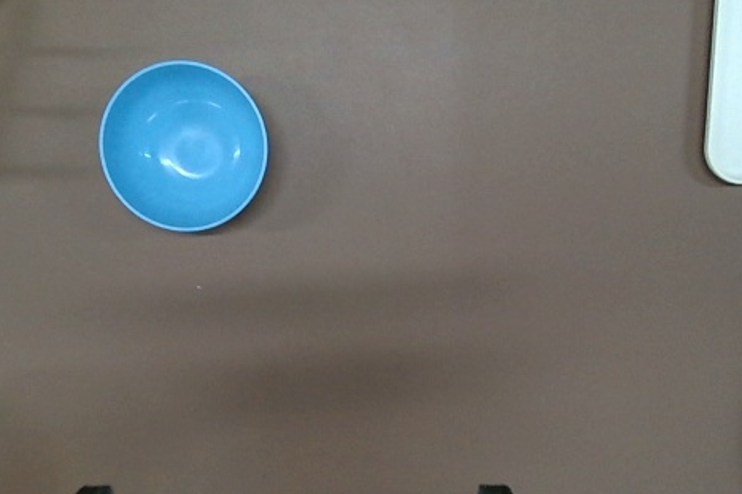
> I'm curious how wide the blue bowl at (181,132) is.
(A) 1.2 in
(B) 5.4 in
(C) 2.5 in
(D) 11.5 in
(B)
